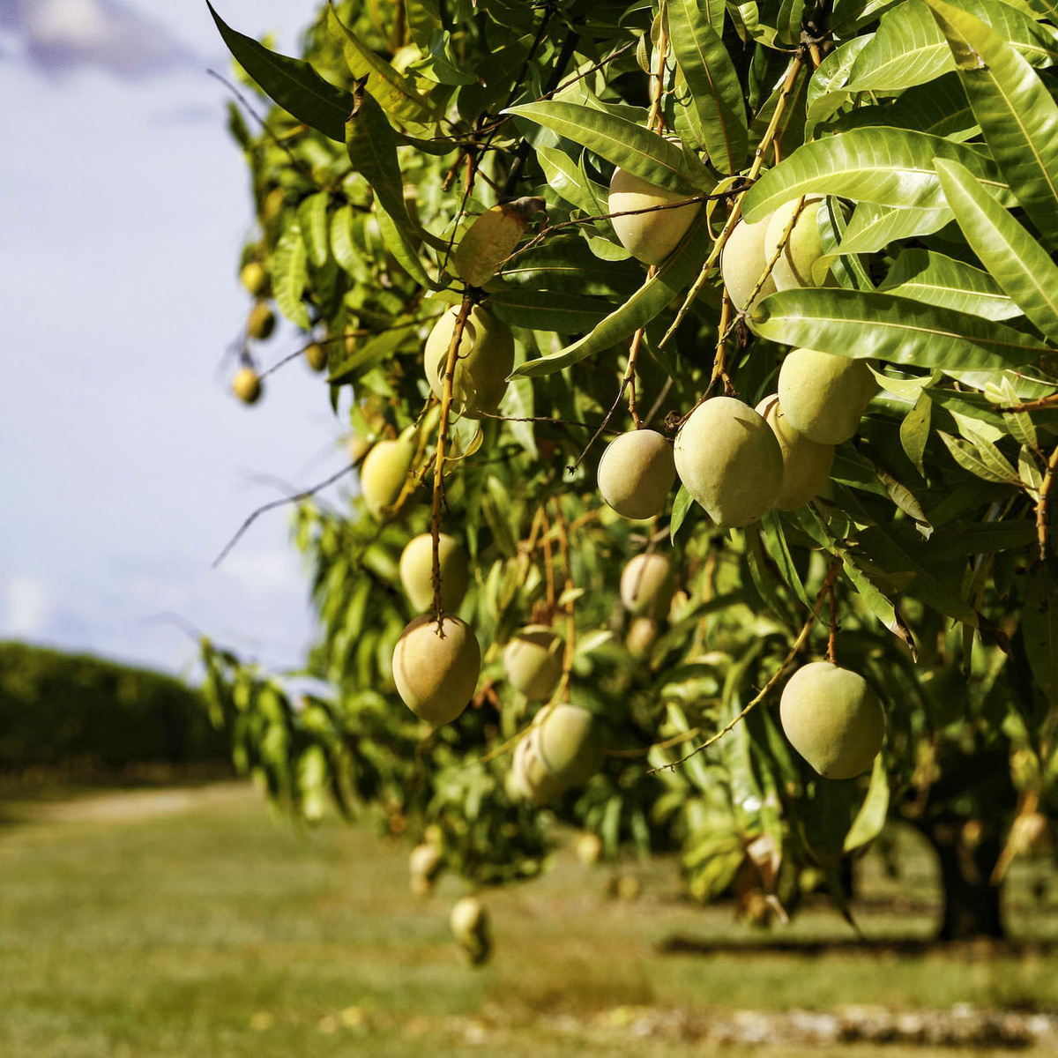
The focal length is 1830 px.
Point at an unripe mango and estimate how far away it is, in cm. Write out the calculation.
Pixel: (729, 461)
Opposite edges: (708, 400), (750, 522)
Size in the image = √((750 − 708)² + (522 − 400)²) = 129 px
True size ≈ 10.0 cm
Distance = focal length × true size ÷ size in the image = 1830 × 10.0 ÷ 129 = 141.9 cm
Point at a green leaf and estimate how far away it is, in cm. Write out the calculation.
Pixel: (890, 330)
Opposite edges: (755, 311), (1044, 351)
Size in the image = √((1044 − 755)² + (351 − 311)²) = 292 px
True size ≈ 21.8 cm
Distance = focal length × true size ÷ size in the image = 1830 × 21.8 ÷ 292 = 136.6 cm
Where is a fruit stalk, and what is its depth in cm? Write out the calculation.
Pixel: (443, 446)
Opposite edges: (439, 630), (465, 294)
Size in the image = √((465 − 439)² + (630 − 294)²) = 337 px
True size ≈ 28.9 cm
Distance = focal length × true size ÷ size in the image = 1830 × 28.9 ÷ 337 = 156.9 cm
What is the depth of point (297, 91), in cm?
148.8
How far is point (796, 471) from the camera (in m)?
1.509
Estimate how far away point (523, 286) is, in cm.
165.7
